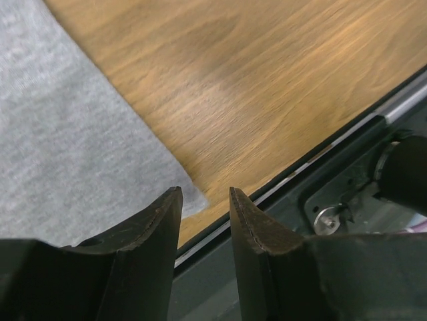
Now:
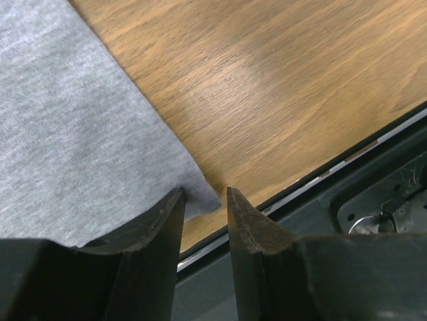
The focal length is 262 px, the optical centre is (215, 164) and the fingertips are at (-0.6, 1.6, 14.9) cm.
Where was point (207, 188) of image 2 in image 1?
[195, 191]
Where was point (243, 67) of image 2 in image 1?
[219, 90]
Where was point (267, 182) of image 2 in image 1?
[244, 184]
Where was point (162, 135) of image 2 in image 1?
[155, 147]
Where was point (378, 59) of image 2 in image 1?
[324, 79]
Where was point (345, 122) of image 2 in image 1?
[303, 130]
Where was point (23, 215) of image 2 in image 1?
[35, 225]
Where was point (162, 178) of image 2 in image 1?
[156, 185]
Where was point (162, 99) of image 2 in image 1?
[154, 119]
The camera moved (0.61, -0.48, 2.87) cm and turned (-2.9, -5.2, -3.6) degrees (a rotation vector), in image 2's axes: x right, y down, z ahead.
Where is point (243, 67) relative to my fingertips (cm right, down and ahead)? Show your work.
Match in image 1: (219, 90)
Lens distortion: small
Corrected for the turn = (219, 90) rotated by (2.9, 5.2, 3.6) degrees = (248, 76)
Disparity in y = 76 - 67 = 9 px, too small to triangulate
Estimated depth ≈ 13.4 cm
Right of the camera = (x - centre x) × depth / focal length = (243 - 215) × 13.4 / 262 = 1.4 cm
Down from the camera = (y - centre y) × depth / focal length = (67 - 164) × 13.4 / 262 = -5.0 cm
From the fingertips = (right, down, depth) - fingertips = (1.4, -5.0, 13.4) - (-0.6, 1.6, 14.9) = (2.0, -6.6, -1.5) cm
Between the fingers? no
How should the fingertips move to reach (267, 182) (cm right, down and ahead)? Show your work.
Match in image 1: (244, 184)
Lens distortion: small
Corrected for the turn = (244, 184) rotated by (2.9, 5.2, 3.6) degrees = (267, 173)
Disparity in y = 173 - 182 = -9 px, too small to triangulate
Estimated depth ≈ 16.5 cm
Right of the camera = (x - centre x) × depth / focal length = (267 - 215) × 16.5 / 262 = 3.3 cm
Down from the camera = (y - centre y) × depth / focal length = (182 - 164) × 16.5 / 262 = 1.1 cm
From the fingertips = (right, down, depth) - fingertips = (3.3, 1.1, 16.5) - (-0.6, 1.6, 14.9) = (3.9, -0.5, 1.6) cm
Between the fingers? maybe
